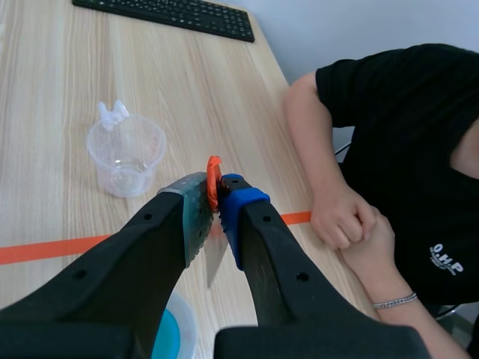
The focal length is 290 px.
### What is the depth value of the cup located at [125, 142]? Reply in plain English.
The distance from the camera to the cup located at [125, 142] comes out to 42.2 centimeters.

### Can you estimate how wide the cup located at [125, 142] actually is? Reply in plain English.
The real-world width of the cup located at [125, 142] is close to 9.0 centimeters.

